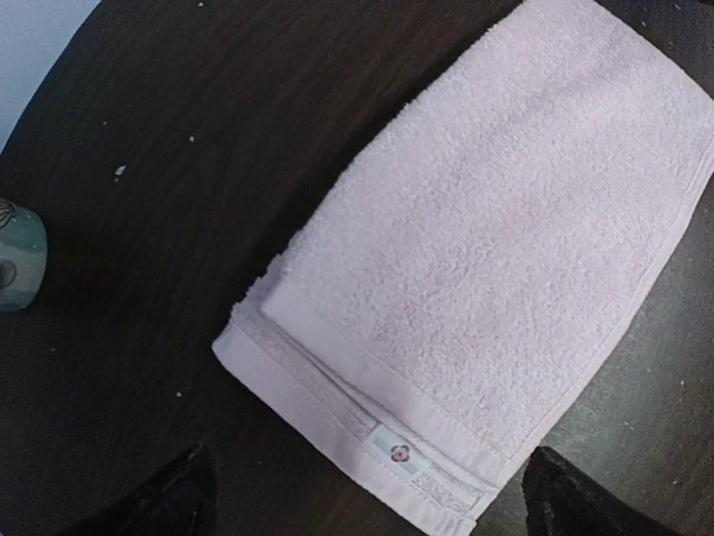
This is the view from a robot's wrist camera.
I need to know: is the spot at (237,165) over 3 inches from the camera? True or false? True
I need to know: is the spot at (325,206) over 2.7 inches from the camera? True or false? True
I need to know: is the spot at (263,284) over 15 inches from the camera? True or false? False
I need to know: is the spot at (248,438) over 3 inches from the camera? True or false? True
